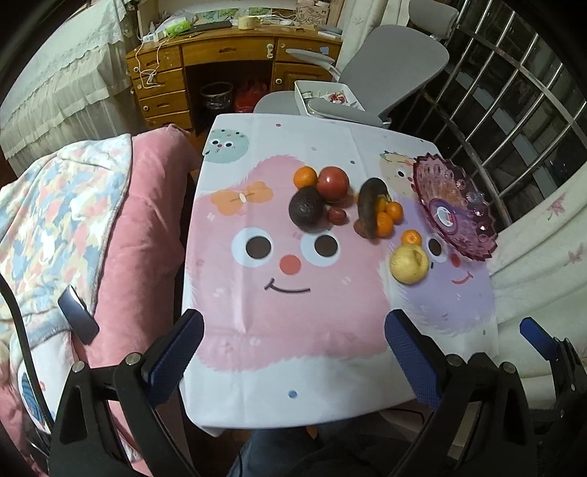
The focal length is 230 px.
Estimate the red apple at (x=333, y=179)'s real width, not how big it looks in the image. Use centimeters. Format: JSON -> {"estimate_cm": 5.5}
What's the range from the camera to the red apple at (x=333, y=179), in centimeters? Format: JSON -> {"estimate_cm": 36.1}
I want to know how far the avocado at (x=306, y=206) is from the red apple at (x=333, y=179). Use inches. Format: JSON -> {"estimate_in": 2.7}
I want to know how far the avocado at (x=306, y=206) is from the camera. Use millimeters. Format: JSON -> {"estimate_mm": 345}
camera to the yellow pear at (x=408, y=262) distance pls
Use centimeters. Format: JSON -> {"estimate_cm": 32.2}
